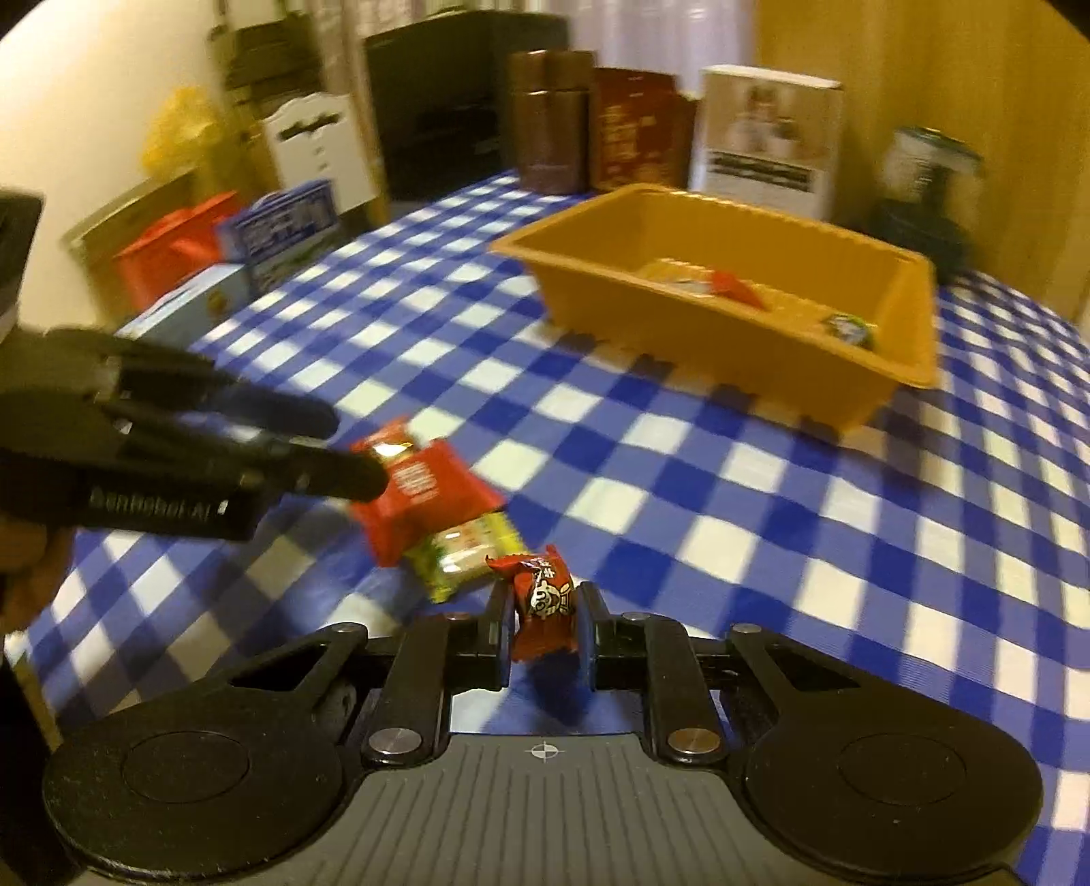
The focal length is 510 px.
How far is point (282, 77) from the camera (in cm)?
146.9
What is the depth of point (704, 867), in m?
0.04
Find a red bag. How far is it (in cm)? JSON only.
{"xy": [176, 251], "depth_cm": 83.6}
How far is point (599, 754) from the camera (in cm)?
5.6
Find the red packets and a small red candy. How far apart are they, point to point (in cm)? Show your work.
Red packets: at (415, 497), depth ≈ 21.1 cm
Small red candy: at (545, 603), depth ≈ 13.3 cm
Gap in the image plane ≈ 6.0 cm
Depth gap = 21.1 − 13.3 = 7.8 cm
Distance = √(gap in the image plane² + depth gap²) = √(6.0² + 7.8²) = 9.8 cm
